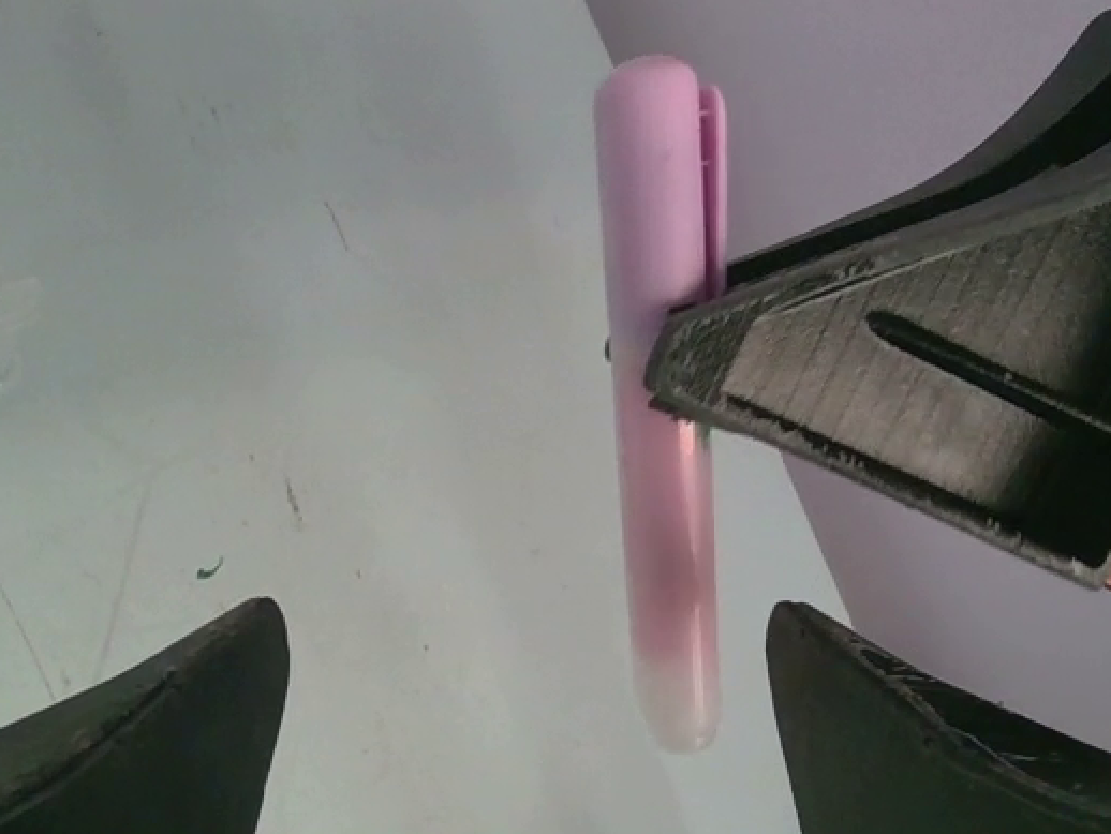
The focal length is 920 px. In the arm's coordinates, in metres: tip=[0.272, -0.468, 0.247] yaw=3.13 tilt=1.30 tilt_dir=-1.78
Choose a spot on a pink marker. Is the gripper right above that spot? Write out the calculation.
Pink marker: at (661, 116)
Where the gripper would land: (145, 756)
Offset right in the image: about -0.005 m (measured in the arm's xy plane; from this camera angle, the point appears right of the landing spot)
Offset up in the image: about 0.068 m
Image right, in the arm's axes = (cos(yaw), sin(yaw)) = (cos(3.13), sin(3.13)) = (-1.000, 0.012)
Image up, in the arm's axes = (-sin(yaw), cos(yaw)) = (-0.012, -1.000)
Move = offset right * image right + offset up * image up = -0.005 * (-1.000, 0.012) + 0.068 * (-0.012, -1.000) = (0.004, -0.068) m
Goal = tip + move = (0.272, -0.468) + (0.004, -0.068) = (0.276, -0.536) m
Length of the move = sqrt(0.004^2 + (-0.068)^2) = 0.068 m
Lined up (within 0.02 m)? 0.068 >= 0.02, so no
